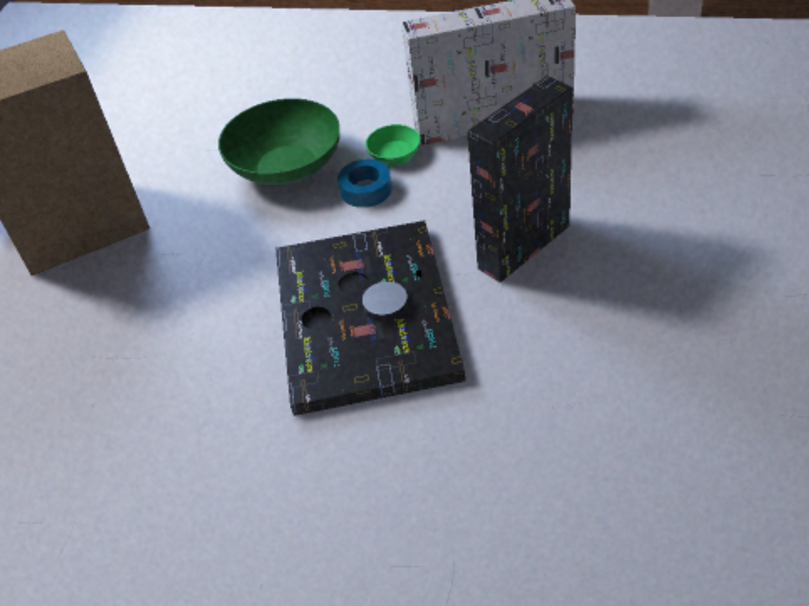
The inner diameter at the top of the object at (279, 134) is 4.8 in.
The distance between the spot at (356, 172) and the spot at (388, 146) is 2.4 in.
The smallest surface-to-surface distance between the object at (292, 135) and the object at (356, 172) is 0.6 in.
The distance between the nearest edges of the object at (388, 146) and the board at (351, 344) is 3.8 in.
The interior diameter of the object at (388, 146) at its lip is 2.2 in.
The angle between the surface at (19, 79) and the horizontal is 0°.
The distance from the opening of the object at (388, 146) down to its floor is 0.6 in.
